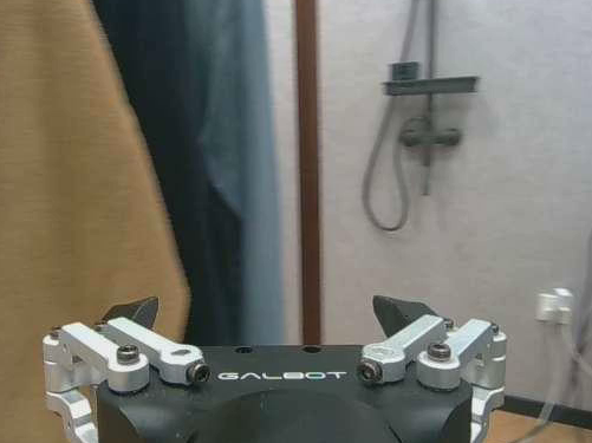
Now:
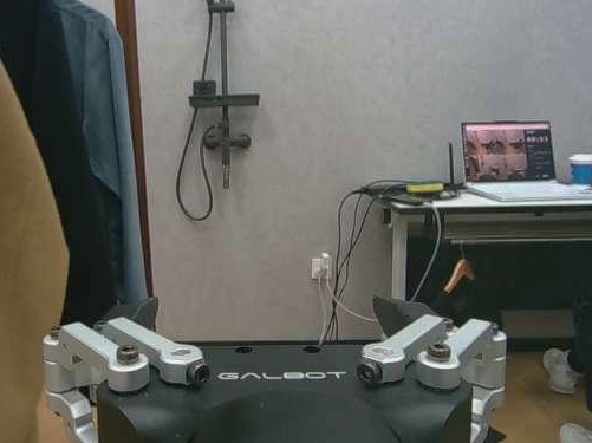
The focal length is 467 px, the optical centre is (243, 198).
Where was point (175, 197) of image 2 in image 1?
[361, 202]
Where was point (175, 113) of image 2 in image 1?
[366, 104]
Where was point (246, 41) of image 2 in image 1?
[463, 11]
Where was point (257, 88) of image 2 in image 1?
[474, 69]
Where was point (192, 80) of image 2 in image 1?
[389, 63]
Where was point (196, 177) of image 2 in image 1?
[388, 180]
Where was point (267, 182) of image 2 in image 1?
[482, 189]
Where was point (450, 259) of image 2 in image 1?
out of view
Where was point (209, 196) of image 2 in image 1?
[403, 203]
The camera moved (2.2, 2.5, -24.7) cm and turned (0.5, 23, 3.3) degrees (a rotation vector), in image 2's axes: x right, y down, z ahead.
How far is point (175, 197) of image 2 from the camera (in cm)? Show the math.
In image 1: (361, 202)
Lens distortion: small
With the camera's turn undone = (361, 202) rotated by (-0.5, -23, -3.3) degrees = (171, 205)
Disparity in y = 205 - 197 = 8 px, too small to triangulate
Depth by eye ~ 196.7 cm
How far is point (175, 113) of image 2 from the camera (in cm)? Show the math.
In image 1: (366, 104)
Lens distortion: small
With the camera's turn undone = (366, 104) rotated by (-0.5, -23, -3.3) degrees = (170, 109)
Disparity in x = 170 - 175 = -5 px, too small to triangulate
Depth by eye ~ 191.7 cm
